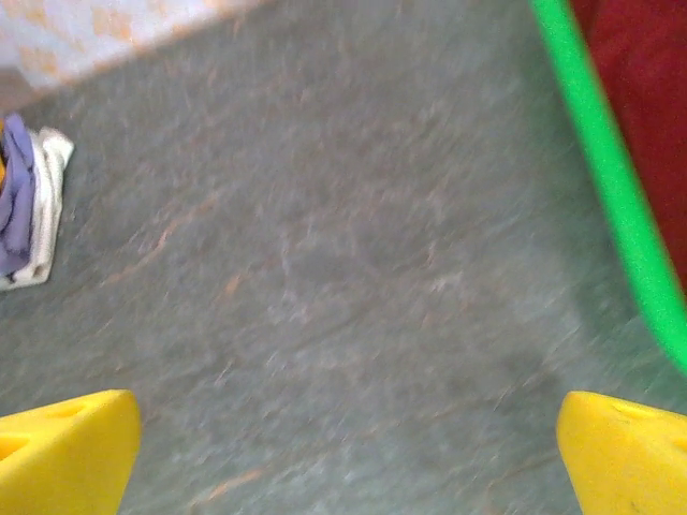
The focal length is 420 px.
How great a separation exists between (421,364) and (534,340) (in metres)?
0.084

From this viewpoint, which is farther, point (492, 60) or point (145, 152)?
point (145, 152)

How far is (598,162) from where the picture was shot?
0.737 feet

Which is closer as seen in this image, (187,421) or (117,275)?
(187,421)

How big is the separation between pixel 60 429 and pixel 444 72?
15.32 inches

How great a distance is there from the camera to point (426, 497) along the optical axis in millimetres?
299

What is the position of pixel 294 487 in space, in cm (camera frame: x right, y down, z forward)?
(-4.3, 18.9, 33.6)

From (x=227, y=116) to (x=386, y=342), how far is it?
309mm

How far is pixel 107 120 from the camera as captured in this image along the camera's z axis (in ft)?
1.803

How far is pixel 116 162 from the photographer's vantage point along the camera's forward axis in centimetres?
52.2

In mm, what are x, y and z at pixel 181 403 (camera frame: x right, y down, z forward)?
(-158, 143, 397)

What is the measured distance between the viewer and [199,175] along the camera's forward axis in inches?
18.18

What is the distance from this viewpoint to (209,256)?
16.84 inches

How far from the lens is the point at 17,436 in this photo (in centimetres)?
7.0

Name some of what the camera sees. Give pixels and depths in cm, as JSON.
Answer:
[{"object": "green basket", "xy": [601, 160], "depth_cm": 22.4}, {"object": "dark red t-shirt", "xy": [633, 63], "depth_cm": 25.8}]

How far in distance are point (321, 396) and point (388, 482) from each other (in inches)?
3.23

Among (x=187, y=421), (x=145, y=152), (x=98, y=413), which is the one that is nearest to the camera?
(x=98, y=413)

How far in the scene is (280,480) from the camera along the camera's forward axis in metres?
0.343
